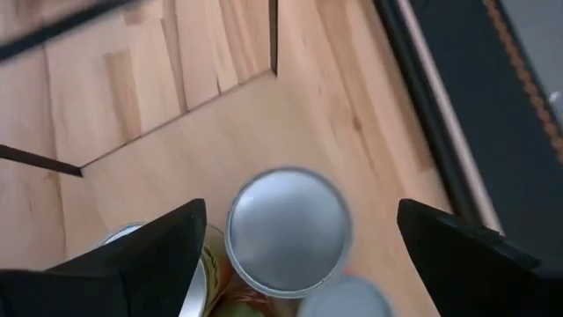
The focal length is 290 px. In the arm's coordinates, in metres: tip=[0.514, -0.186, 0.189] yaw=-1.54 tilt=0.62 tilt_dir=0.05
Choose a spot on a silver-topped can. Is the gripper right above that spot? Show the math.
Silver-topped can: at (288, 231)
Where the gripper would land: (299, 217)
Offset right in the image ≈ -0.006 m
Offset up in the image ≈ -0.007 m
Image right, in the arm's axes = (cos(yaw), sin(yaw)) = (cos(-1.54), sin(-1.54)) = (0.031, -1.000)
Image up, in the arm's axes = (-sin(yaw), cos(yaw)) = (1.000, 0.031)
Move = offset right × image right + offset up × image up = -0.006 × (0.031, -1.000) + (-0.007) × (1.000, 0.031) = (-0.007, 0.006) m
New position = tip + move = (0.514, -0.186) + (-0.007, 0.006) = (0.507, -0.180) m
Length of the move = √((-0.007)² + 0.006²) = 0.009 m
Lined up (within 0.02 m)? 0.009 < 0.02, so yes
